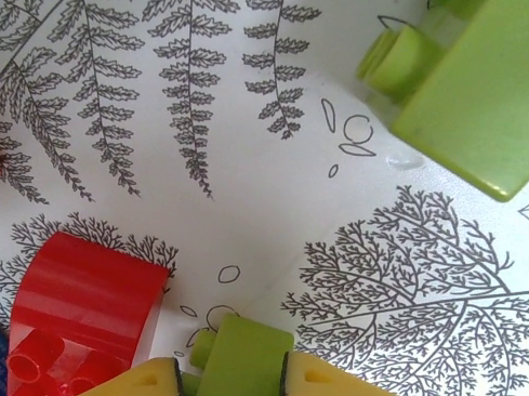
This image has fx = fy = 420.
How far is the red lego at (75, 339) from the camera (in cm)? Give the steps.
Actual size: about 3.0 cm
Edge pixels: (11, 318), (132, 359)
Apparent size = sqrt((132 - 11)^2 + (359 - 318)^2) = 128 px
Distance from the camera = focal length * actual size / apparent size = 420 * 3.0 / 128 = 9.8 cm
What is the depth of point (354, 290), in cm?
10.0
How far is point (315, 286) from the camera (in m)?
0.101
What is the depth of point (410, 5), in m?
0.076
